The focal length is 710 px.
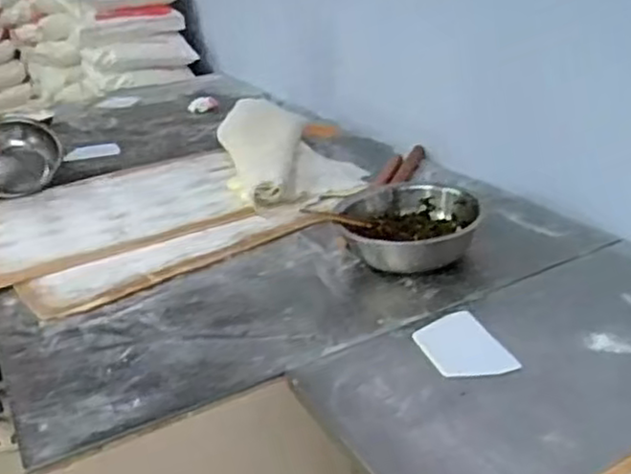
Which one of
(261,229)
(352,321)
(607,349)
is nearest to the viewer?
(607,349)

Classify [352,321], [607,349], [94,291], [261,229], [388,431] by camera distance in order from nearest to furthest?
[388,431]
[607,349]
[352,321]
[94,291]
[261,229]

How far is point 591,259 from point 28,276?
1.215 meters

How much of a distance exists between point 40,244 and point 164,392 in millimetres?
773

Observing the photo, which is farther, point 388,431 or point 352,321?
point 352,321

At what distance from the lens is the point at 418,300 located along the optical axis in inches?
53.70

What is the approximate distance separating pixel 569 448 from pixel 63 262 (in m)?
1.196

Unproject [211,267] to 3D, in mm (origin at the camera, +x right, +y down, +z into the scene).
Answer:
(-229, 71, 1597)

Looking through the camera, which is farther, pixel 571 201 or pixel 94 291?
pixel 571 201

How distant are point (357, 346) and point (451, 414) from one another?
232mm

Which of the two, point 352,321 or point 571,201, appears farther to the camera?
point 571,201

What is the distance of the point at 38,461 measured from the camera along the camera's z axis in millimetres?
1047

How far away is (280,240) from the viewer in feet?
5.522

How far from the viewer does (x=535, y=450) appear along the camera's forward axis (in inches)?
37.49

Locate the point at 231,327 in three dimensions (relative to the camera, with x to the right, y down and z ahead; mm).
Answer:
(-157, 173, 1354)

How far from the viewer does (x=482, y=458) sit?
3.114 feet

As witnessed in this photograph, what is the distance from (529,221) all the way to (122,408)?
97.2cm

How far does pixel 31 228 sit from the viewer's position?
1894 mm

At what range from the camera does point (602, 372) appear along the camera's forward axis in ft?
3.500

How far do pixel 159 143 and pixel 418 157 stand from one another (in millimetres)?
1113

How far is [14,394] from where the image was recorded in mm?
1220

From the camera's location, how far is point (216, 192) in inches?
75.72

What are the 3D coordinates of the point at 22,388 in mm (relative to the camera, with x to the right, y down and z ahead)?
(-499, 262, 1239)
